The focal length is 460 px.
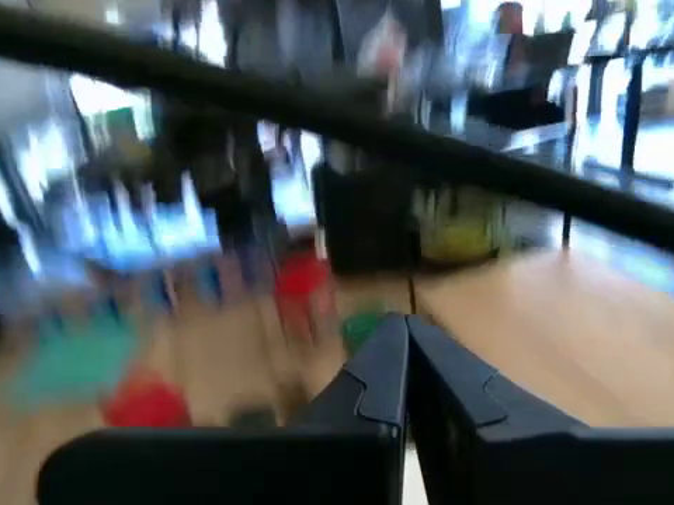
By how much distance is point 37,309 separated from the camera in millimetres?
609

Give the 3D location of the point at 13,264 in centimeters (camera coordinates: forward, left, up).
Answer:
(65.3, 45.1, -1.7)

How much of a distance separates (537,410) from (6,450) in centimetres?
51.3

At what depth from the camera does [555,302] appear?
42.3 cm

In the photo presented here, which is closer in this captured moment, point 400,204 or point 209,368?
point 209,368

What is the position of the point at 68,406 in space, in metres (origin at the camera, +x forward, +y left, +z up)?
(0.464, 0.268, -0.154)

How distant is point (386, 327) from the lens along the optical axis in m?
0.096

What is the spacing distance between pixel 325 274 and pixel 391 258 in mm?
150

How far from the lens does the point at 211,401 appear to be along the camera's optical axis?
0.439 metres

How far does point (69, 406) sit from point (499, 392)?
0.510 meters

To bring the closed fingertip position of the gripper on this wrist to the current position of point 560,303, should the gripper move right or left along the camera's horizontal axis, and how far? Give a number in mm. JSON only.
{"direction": "right", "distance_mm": 197}

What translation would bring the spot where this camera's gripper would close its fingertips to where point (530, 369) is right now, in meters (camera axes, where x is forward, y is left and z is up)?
(0.243, -0.137, -0.074)

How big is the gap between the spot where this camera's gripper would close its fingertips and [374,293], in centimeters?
46.1

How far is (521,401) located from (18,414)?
547mm

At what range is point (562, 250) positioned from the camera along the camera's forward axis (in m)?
0.502

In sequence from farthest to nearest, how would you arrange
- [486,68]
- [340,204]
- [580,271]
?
[486,68]
[340,204]
[580,271]

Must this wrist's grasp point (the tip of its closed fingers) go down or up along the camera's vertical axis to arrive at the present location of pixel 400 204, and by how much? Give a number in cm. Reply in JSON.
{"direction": "up", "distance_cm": 8.1}

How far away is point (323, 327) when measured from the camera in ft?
1.650

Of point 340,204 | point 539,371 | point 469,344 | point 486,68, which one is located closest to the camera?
point 539,371

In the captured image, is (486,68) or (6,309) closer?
(6,309)

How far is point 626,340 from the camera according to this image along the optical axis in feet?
1.197

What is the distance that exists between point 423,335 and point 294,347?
1.380 feet

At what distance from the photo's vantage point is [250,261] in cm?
64.7

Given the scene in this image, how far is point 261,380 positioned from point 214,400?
1.89 inches

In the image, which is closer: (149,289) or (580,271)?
(580,271)

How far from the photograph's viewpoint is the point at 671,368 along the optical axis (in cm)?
33.0

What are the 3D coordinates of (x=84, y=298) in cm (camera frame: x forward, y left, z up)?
(61.4, 33.2, -6.0)
